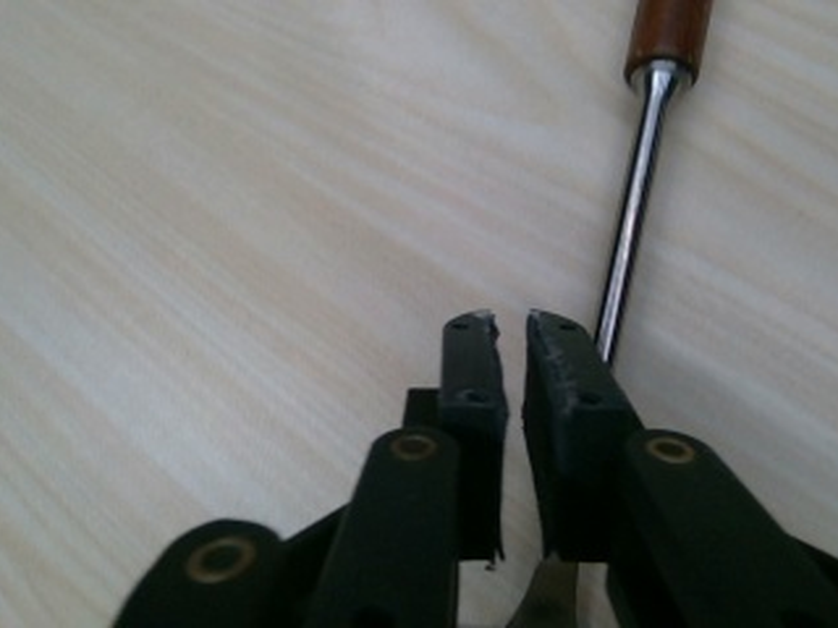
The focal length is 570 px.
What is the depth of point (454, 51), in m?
0.156
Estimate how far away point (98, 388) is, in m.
0.149
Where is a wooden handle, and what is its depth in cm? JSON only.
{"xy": [666, 43], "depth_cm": 13.1}
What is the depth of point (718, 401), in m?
0.128
